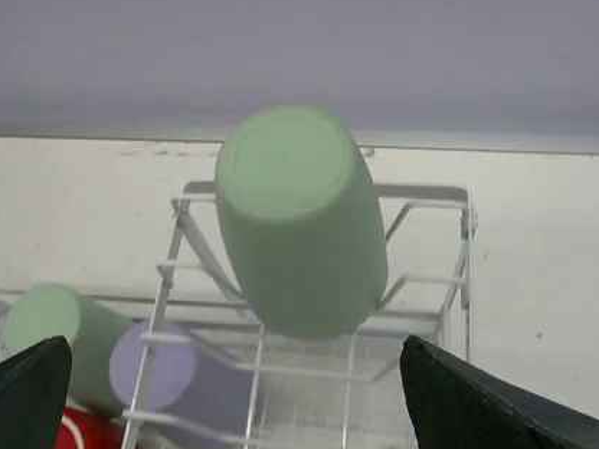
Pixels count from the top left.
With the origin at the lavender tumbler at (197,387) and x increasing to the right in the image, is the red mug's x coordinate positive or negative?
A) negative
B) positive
A) negative
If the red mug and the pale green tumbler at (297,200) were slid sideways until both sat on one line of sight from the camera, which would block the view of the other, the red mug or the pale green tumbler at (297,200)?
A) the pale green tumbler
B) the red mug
A) the pale green tumbler
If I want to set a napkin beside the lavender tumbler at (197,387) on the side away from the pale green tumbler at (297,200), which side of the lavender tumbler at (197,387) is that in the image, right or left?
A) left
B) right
A) left
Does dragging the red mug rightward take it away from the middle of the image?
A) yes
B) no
B) no
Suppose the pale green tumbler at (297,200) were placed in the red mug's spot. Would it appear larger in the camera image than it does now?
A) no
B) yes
A) no
